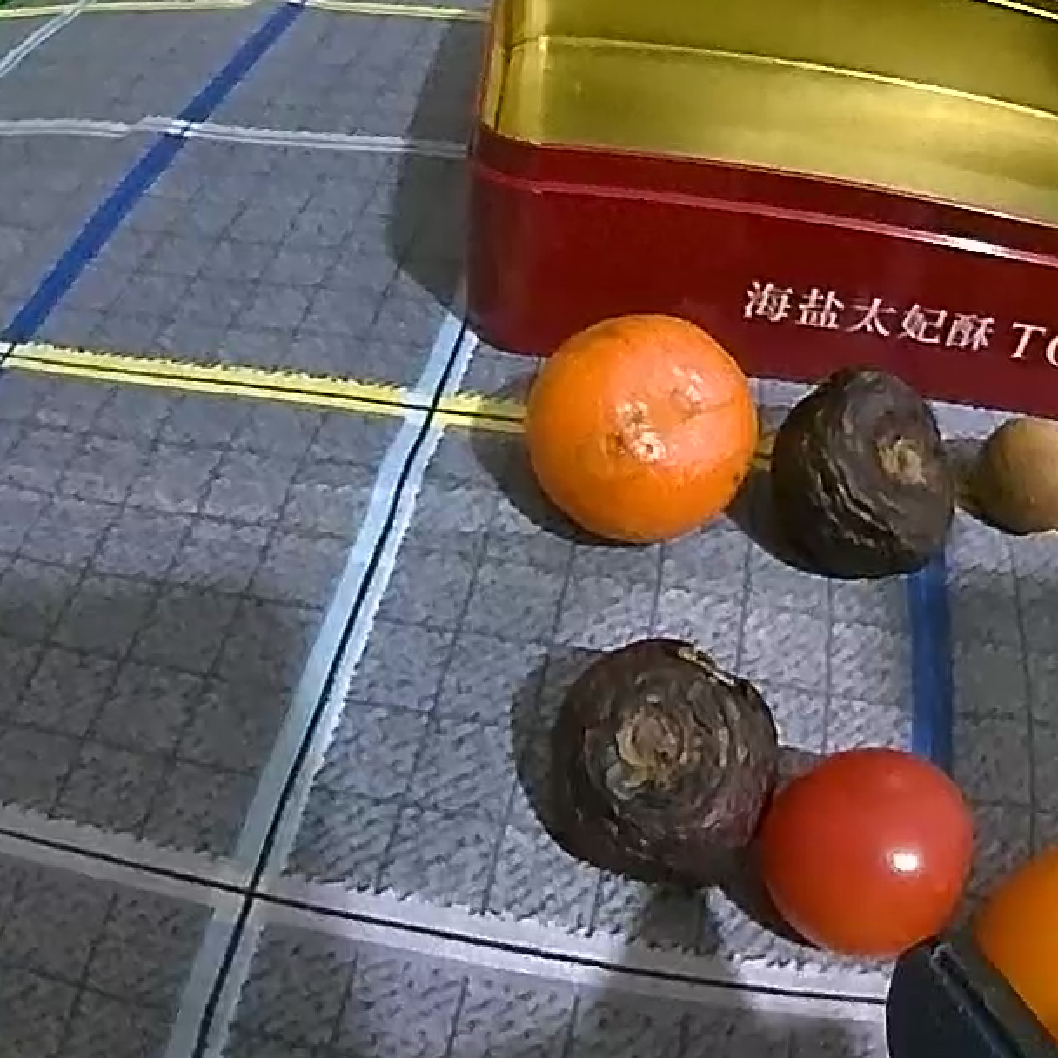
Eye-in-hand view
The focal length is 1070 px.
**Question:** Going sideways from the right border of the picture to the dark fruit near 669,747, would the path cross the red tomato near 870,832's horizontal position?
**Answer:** yes

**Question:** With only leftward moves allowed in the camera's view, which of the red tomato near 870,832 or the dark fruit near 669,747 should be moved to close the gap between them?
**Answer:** the red tomato

